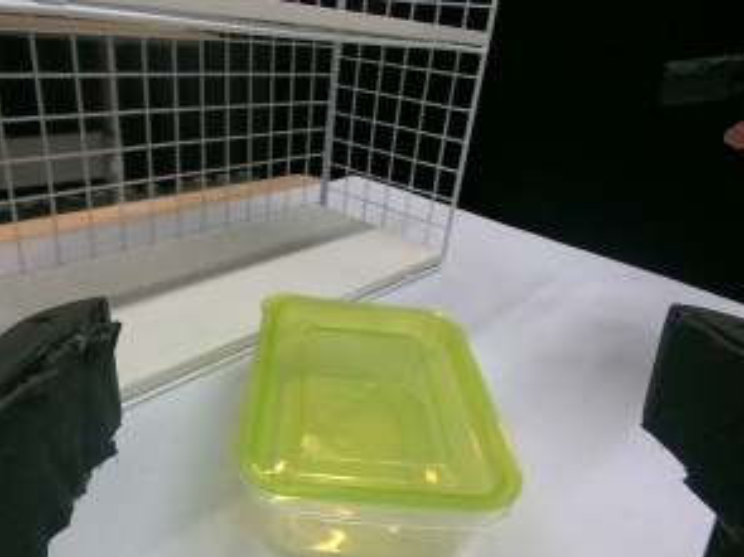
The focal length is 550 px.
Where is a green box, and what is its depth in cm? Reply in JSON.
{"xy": [369, 424], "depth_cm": 29.7}
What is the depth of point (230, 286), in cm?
40.1
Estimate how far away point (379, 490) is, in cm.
20.1
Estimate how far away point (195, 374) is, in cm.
32.2
